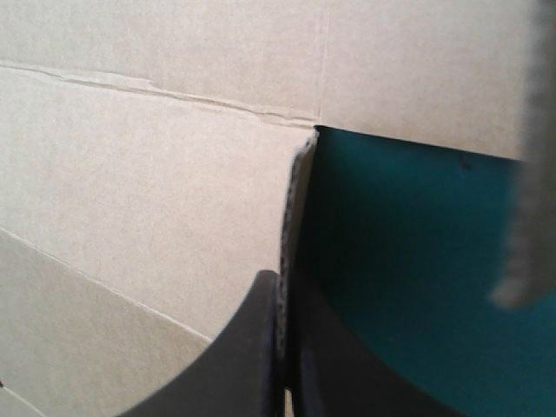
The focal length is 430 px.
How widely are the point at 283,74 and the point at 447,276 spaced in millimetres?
93

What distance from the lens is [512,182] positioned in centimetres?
12.8

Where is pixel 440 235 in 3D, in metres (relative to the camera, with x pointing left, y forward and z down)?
(-0.054, 0.143, 0.016)

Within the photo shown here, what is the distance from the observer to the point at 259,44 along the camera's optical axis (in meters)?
0.165

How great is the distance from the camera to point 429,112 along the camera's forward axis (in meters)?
0.136

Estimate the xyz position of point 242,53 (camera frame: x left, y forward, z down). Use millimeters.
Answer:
(14, 171, -54)

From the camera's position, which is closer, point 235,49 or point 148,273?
point 235,49

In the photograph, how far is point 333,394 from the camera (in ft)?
0.211

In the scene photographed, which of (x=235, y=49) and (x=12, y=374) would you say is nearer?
(x=235, y=49)

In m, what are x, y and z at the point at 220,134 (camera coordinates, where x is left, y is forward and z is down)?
(0.025, 0.187, -0.024)

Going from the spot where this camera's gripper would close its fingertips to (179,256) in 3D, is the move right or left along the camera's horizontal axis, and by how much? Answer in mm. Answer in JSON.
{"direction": "left", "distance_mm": 52}

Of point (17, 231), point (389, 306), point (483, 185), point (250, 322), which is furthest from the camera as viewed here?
point (17, 231)

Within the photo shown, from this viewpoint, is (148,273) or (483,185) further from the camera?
(148,273)

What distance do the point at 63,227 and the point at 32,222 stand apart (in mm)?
36

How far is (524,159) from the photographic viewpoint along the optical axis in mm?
125

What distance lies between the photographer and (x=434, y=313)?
0.150 m

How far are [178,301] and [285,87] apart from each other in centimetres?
13.2

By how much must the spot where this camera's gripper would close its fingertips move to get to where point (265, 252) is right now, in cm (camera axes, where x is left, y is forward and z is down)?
(0.6, 6.5, -0.4)

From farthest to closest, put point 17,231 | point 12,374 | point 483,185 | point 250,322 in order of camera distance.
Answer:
point 12,374 → point 17,231 → point 483,185 → point 250,322

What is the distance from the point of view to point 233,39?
172 millimetres

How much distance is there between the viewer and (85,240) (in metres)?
0.267

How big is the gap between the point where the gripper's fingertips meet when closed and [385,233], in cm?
5.1

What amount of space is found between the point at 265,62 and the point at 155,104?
6.8 centimetres

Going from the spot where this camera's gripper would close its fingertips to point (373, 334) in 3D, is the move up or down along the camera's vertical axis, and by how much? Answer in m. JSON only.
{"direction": "down", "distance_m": 0.024}

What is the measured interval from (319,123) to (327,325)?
88 mm

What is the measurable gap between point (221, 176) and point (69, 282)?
0.163 m

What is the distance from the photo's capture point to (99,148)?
0.784 ft
